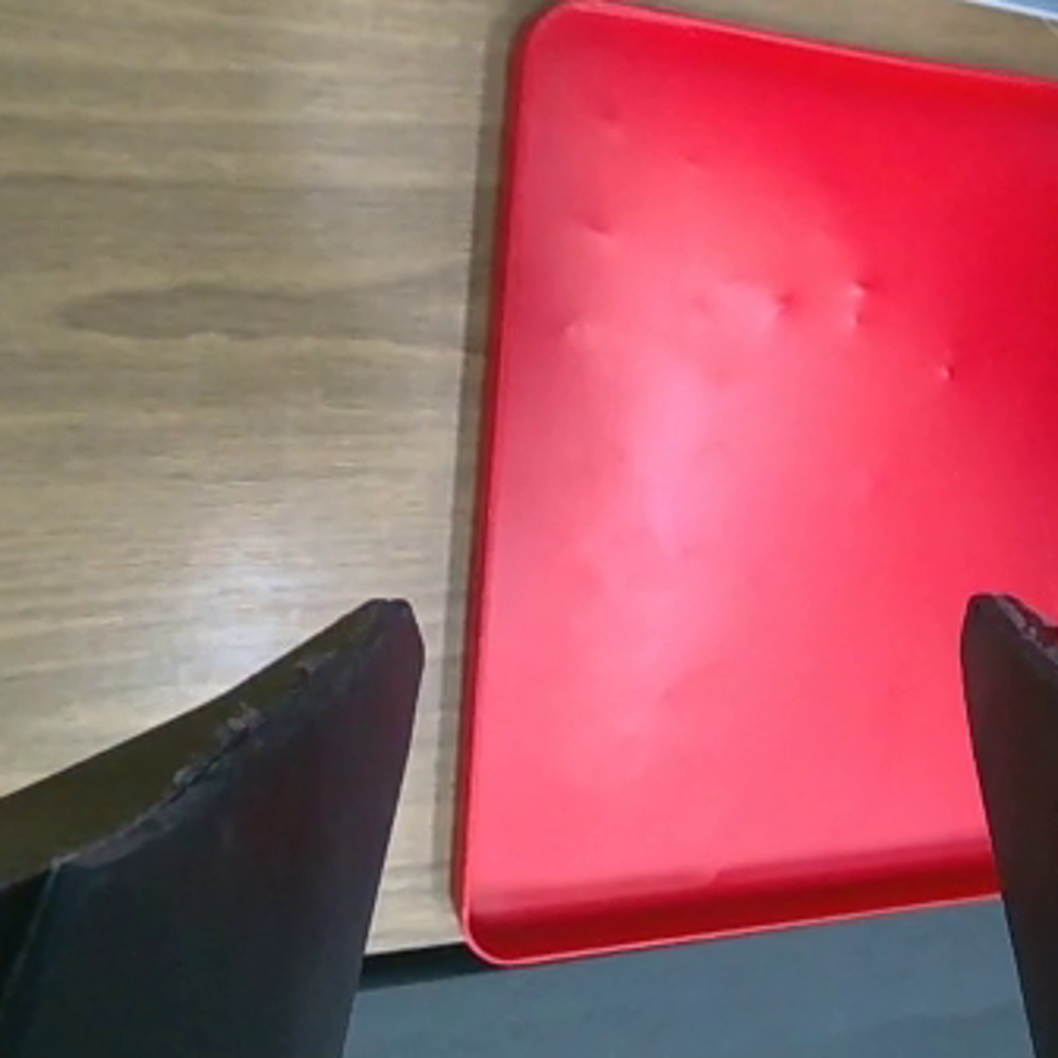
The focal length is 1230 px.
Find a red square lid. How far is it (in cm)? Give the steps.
Position in the image: (873, 344)
Edge pixels: (914, 903), (981, 75)
Span in the image = sqrt((981 - 914)^2 + (903 - 75)^2) = 831 px
Actual span ≈ 20.4 cm
Distance = focal length * actual span / span in the image = 1230 * 20.4 / 831 = 30.2 cm
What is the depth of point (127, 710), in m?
0.234
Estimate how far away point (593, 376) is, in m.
0.254
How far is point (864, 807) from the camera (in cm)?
30.8
